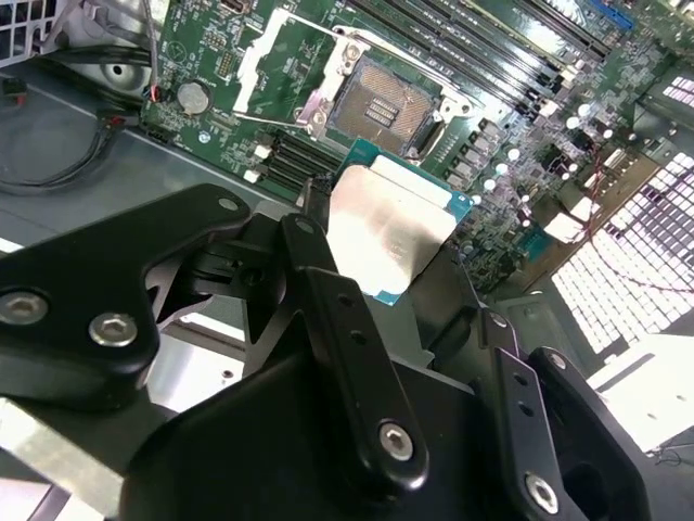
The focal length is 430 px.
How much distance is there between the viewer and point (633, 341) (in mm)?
235

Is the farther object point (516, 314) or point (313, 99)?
point (516, 314)

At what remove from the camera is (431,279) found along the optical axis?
150 millimetres

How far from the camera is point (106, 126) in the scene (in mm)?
262

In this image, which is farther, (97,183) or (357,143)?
(97,183)

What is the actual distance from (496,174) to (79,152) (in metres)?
0.27

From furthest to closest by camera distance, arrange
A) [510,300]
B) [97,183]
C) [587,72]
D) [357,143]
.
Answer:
[510,300]
[587,72]
[97,183]
[357,143]

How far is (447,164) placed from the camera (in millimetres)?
305

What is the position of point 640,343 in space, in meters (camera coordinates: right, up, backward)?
(0.152, -0.044, -0.220)

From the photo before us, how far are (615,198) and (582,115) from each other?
0.06 m

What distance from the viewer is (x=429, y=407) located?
0.08 m

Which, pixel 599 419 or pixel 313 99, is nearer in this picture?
pixel 599 419

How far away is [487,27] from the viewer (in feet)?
0.83

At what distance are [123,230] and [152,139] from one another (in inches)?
9.69

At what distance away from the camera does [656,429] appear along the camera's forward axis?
0.52 metres

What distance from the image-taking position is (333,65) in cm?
26.3

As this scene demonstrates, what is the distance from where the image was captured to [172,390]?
407mm

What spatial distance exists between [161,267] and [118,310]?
0.69 inches

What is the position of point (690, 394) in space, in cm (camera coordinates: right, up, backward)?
(38.7, -15.3, -47.8)

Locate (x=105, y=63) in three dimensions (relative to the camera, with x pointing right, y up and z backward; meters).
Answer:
(-0.160, 0.129, -0.282)

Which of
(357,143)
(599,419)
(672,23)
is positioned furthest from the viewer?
(672,23)

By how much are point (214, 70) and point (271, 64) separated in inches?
1.47

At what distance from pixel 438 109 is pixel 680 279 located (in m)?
0.17
